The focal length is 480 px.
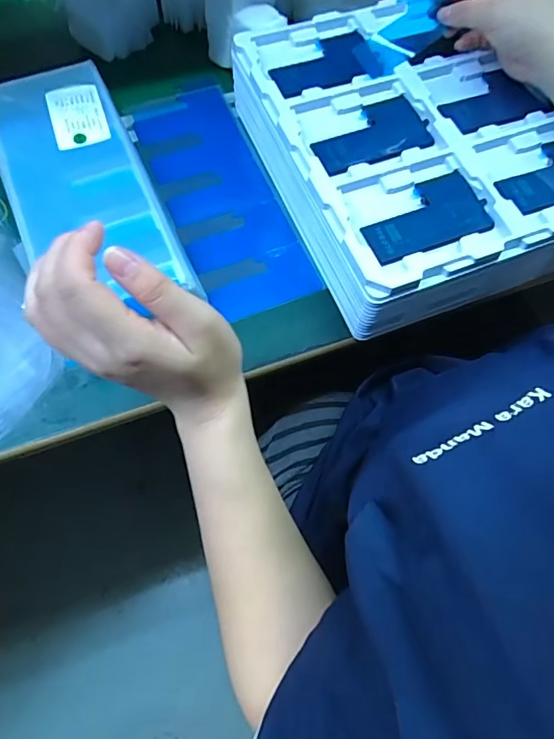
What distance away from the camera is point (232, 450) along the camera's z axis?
296 mm

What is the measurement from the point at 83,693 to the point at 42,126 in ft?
3.182

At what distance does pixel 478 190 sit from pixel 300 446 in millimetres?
290

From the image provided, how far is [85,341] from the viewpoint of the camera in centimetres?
24.5

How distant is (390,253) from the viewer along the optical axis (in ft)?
1.255

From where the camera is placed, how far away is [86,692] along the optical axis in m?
0.918

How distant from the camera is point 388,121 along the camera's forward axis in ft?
1.428

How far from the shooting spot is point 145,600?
969 millimetres

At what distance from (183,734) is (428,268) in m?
0.954

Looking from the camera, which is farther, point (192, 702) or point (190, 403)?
point (192, 702)

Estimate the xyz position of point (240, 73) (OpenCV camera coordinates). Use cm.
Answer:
(-3.6, -29.9, 47.6)

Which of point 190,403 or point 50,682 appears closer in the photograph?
point 190,403

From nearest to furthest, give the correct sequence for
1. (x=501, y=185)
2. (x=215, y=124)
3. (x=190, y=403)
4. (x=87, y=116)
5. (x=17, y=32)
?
(x=190, y=403) < (x=501, y=185) < (x=87, y=116) < (x=215, y=124) < (x=17, y=32)

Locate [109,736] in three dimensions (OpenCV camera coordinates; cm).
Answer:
(-30.6, 67.2, 89.1)

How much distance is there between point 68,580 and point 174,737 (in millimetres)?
351

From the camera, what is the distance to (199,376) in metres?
0.264

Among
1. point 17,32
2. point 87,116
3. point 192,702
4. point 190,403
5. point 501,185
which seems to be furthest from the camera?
point 192,702

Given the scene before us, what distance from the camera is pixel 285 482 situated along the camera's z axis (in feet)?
1.570

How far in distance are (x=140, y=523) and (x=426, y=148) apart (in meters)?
0.904

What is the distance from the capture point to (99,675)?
926mm

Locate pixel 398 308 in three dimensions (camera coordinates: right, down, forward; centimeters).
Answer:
(10.1, -5.1, 39.1)

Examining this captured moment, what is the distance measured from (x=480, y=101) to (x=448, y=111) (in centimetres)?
3.8

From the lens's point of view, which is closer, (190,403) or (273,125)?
(190,403)
